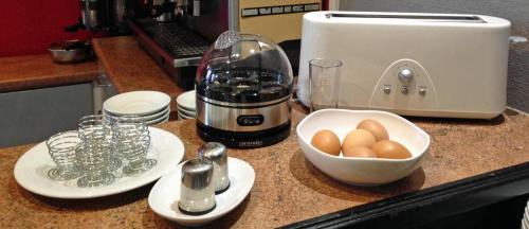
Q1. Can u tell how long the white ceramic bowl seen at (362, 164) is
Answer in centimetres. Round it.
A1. 19

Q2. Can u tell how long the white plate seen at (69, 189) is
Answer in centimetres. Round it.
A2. 25

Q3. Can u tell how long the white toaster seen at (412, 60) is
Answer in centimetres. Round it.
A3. 36

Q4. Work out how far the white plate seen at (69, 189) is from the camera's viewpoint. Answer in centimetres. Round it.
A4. 104

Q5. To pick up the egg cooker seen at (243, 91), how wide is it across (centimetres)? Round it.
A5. 16

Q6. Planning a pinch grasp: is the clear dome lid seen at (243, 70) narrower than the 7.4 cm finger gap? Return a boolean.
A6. False

